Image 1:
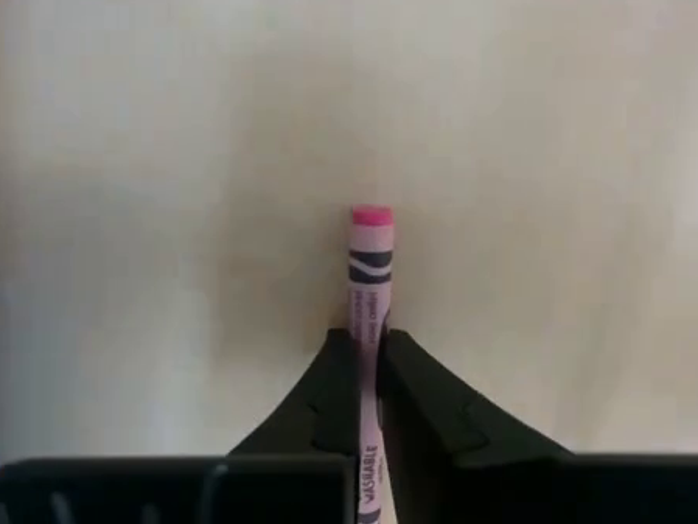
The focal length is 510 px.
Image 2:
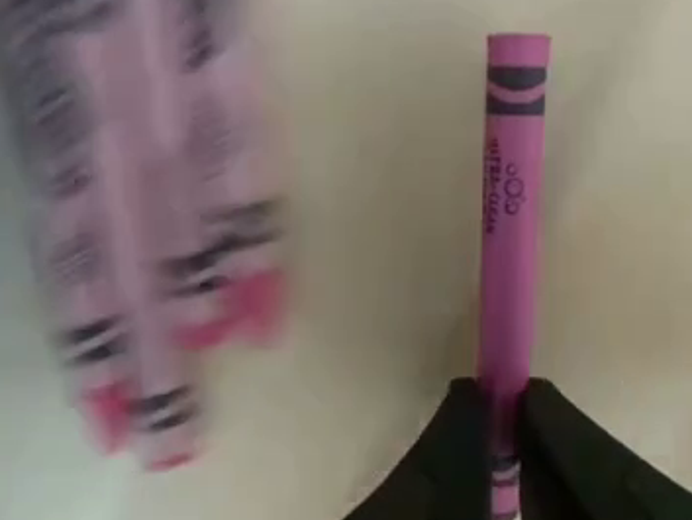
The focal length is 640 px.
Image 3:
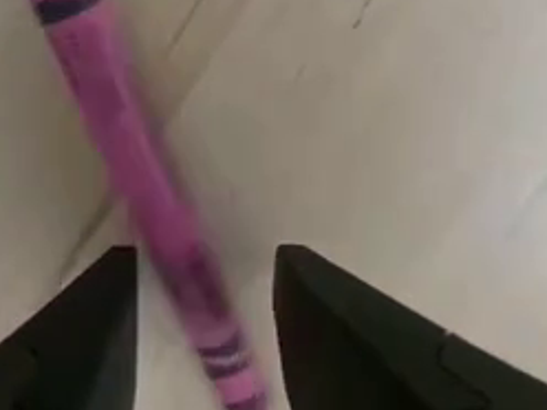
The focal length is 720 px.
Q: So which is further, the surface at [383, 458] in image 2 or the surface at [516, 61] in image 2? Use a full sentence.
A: In terms of distance to the camera, between the surface at [383, 458] in image 2 and the surface at [516, 61] in image 2 the larger belongs to the surface at [383, 458] in image 2.
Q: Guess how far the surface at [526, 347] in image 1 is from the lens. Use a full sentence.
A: From the look of it, the surface at [526, 347] in image 1 is 0.115 metres from the camera.
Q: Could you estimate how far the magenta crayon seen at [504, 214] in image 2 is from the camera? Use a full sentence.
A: The picture puts the magenta crayon seen at [504, 214] in image 2 at a depth of 0.088 metres.
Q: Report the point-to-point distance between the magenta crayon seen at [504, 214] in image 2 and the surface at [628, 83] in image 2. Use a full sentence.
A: Measured point to point, the magenta crayon seen at [504, 214] in image 2 and the surface at [628, 83] in image 2 are 0.031 metres apart.
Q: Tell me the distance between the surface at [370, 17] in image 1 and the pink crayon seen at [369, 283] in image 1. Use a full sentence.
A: The surface at [370, 17] in image 1 and the pink crayon seen at [369, 283] in image 1 sit about 0.050 metres from each other.
